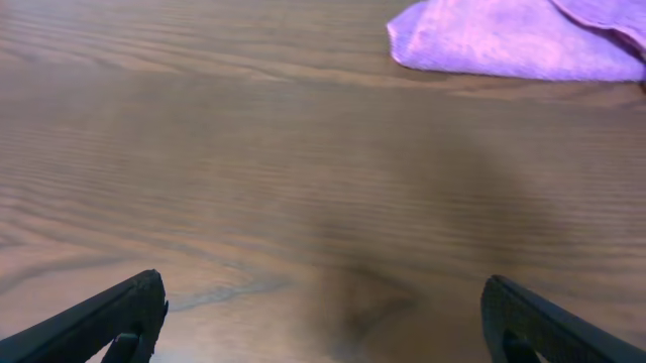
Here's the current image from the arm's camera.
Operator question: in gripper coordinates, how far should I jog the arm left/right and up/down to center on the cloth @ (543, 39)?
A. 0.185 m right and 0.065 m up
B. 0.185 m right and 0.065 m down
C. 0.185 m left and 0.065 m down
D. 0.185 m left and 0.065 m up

A

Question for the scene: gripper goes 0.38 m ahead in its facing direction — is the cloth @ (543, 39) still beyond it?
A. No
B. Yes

A

